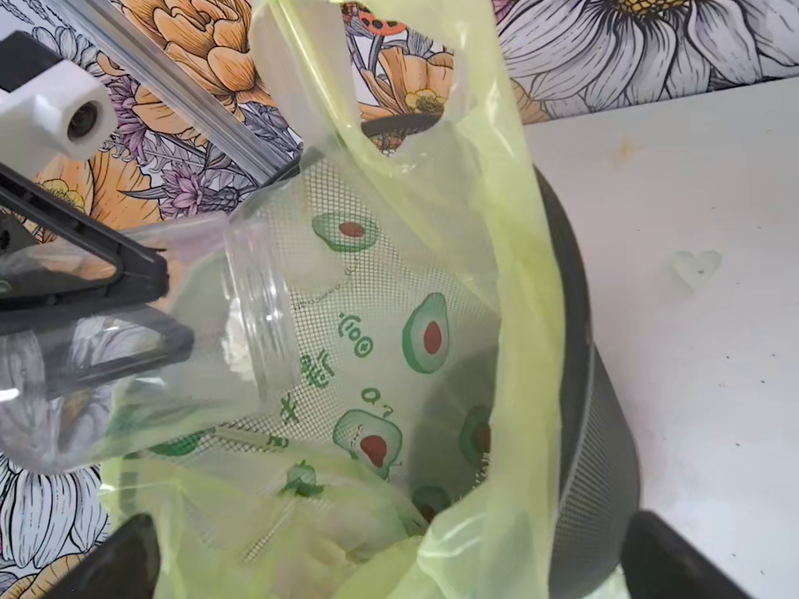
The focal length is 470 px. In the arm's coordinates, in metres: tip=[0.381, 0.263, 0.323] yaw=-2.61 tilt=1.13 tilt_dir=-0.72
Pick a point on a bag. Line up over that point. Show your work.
Bag: pixel (292, 499)
Spot straight below the gripper: (467, 545)
Gap right in the image ≈ -0.156 m
Gap up in the image ≈ 0.031 m
Image right, in the arm's axes = (cos(yaw), sin(yaw)) = (cos(-2.61), sin(-2.61)) = (-0.862, -0.507)
Image up, in the arm's axes = (-sin(yaw), cos(yaw)) = (0.507, -0.862)
Move = gap right · image right + gap up · image up = -0.156 · (-0.862, -0.507) + 0.031 · (0.507, -0.862) = (0.150, 0.052) m
Target = tip + move = (0.381, 0.263) + (0.150, 0.052) = (0.531, 0.315) m
Length of the move = √(0.150² + 0.052²) = 0.159 m
Lined up to begin with (within 0.02 m)? 0.159 ≥ 0.02, so no
